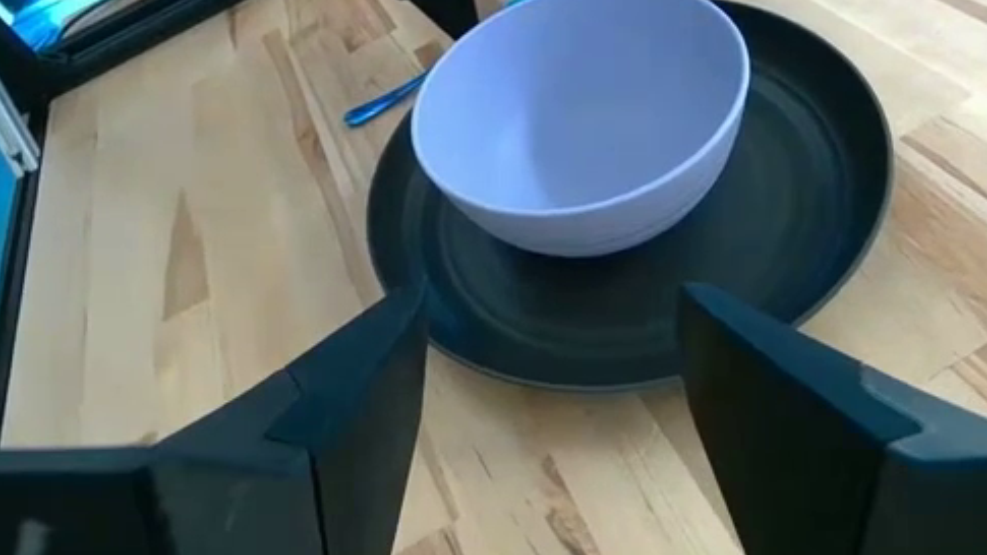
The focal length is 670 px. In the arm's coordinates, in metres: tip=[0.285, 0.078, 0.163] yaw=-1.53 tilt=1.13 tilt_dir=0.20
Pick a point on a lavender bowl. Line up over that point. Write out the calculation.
Lavender bowl: pixel (581, 116)
Going straight down, the gripper lands: below the image
Gap right in the image ≈ -0.015 m
Gap up in the image ≈ 0.222 m
Image right, in the arm's axes = (cos(yaw), sin(yaw)) = (cos(-1.53), sin(-1.53)) = (0.041, -0.999)
Image up, in the arm's axes = (-sin(yaw), cos(yaw)) = (0.999, 0.041)
Move = gap right × image right + gap up × image up = -0.015 × (0.041, -0.999) + 0.222 × (0.999, 0.041) = (0.221, 0.024) m
New position = tip + move = (0.285, 0.078) + (0.221, 0.024) = (0.506, 0.102) m
Distance to move = √(0.221² + 0.024²) = 0.222 m
Lined up already (within 0.02 m)? 0.222 ≥ 0.02, so no
